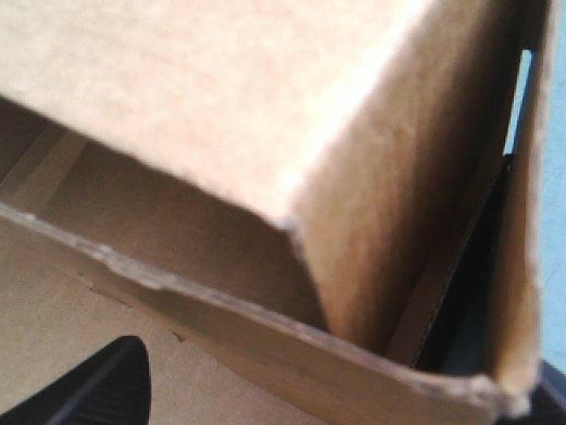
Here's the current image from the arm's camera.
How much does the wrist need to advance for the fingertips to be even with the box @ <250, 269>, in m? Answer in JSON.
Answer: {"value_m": 0.142}
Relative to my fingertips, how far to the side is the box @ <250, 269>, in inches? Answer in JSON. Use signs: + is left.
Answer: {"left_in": 1.3}
